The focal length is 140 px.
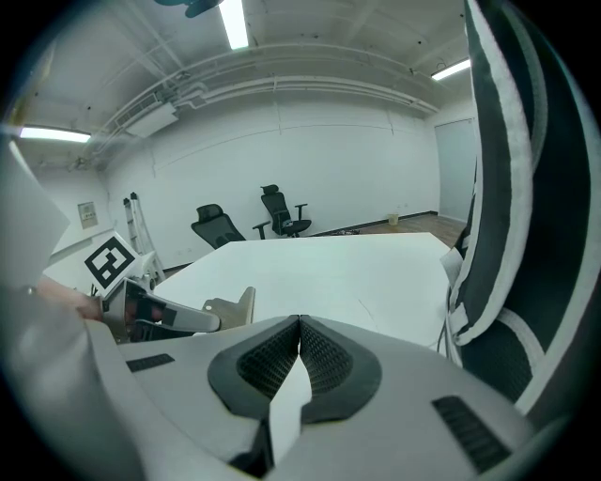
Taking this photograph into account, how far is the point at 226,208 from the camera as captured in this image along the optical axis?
2.33 metres

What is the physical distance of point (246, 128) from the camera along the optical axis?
193.6 centimetres

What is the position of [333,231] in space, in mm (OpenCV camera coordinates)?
(656, -270, 2842)

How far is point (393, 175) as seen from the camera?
2.67m

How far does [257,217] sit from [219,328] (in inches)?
98.73

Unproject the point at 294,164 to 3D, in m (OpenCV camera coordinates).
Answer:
(-0.130, -1.413, 2.303)

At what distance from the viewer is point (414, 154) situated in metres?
2.56

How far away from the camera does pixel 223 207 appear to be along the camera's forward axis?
7.581 ft

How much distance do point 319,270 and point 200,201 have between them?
9.101 ft

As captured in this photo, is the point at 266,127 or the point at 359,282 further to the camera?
the point at 266,127

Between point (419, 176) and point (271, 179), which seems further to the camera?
point (419, 176)

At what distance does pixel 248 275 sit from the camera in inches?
14.56

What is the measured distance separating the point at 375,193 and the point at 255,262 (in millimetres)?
3096

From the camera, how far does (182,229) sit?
2.27 meters

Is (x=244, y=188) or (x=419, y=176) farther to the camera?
(x=419, y=176)

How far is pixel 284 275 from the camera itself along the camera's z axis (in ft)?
1.12

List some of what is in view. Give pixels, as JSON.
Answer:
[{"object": "clip", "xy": [237, 304]}]

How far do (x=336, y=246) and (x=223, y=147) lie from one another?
8.839 ft
